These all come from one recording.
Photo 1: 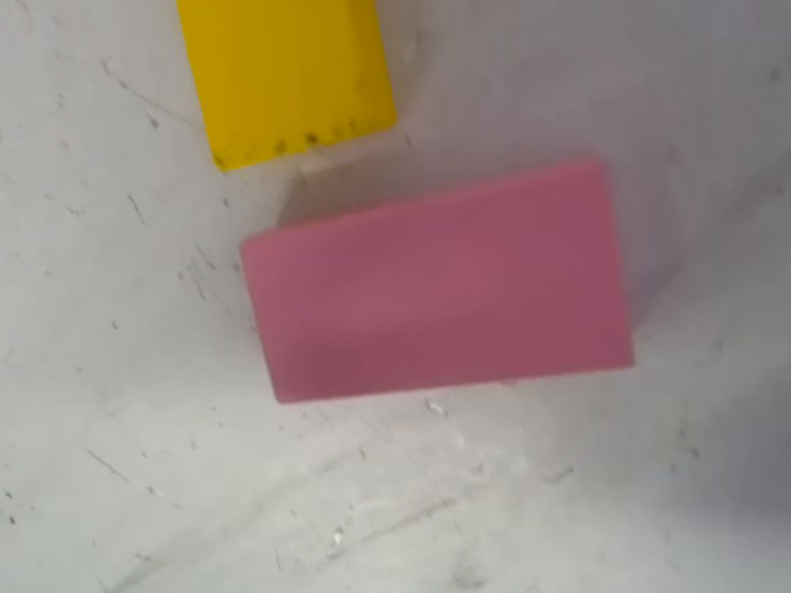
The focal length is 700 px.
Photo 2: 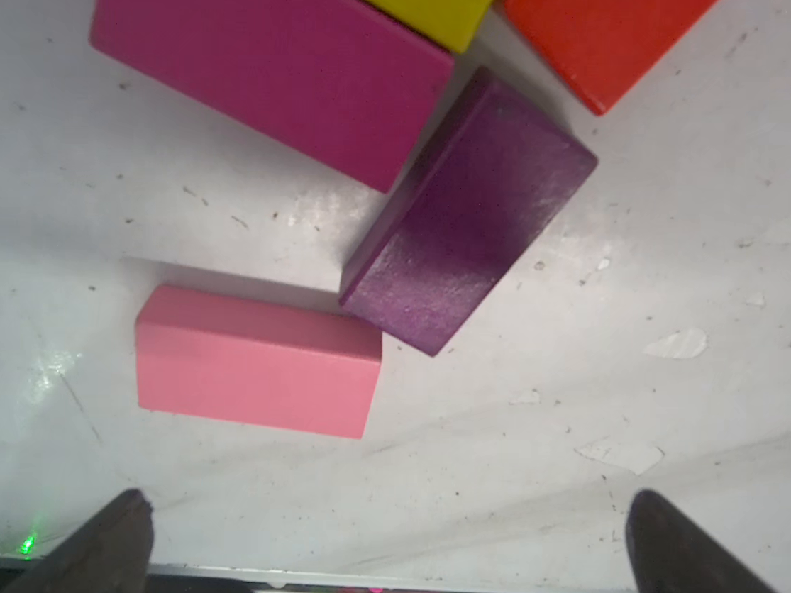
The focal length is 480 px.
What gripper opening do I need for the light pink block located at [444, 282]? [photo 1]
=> 29 mm
